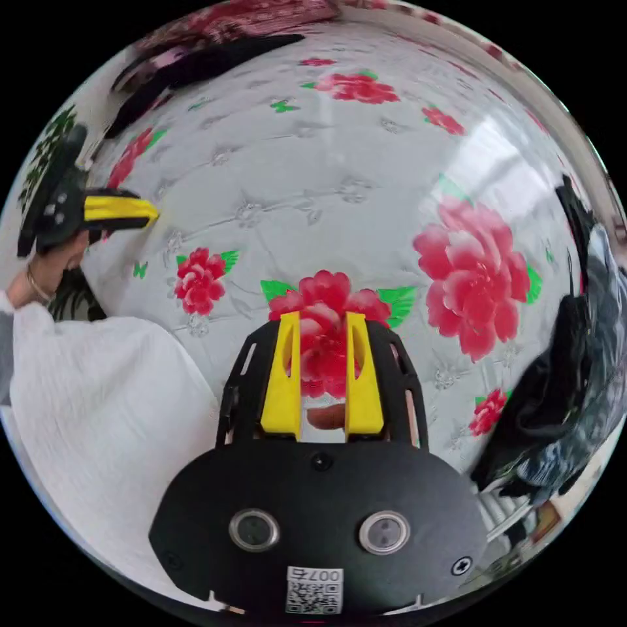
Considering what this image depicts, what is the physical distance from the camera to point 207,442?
21.5 centimetres
